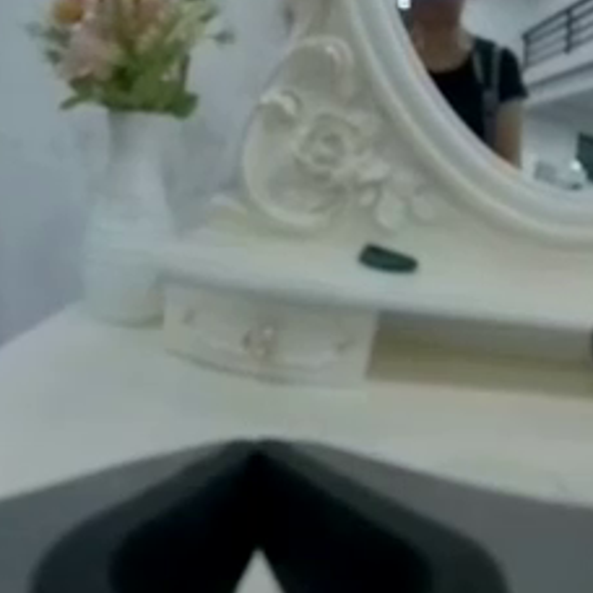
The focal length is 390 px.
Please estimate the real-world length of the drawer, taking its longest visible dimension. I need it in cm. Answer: 16.9 centimeters
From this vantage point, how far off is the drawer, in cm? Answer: 28.9 centimeters
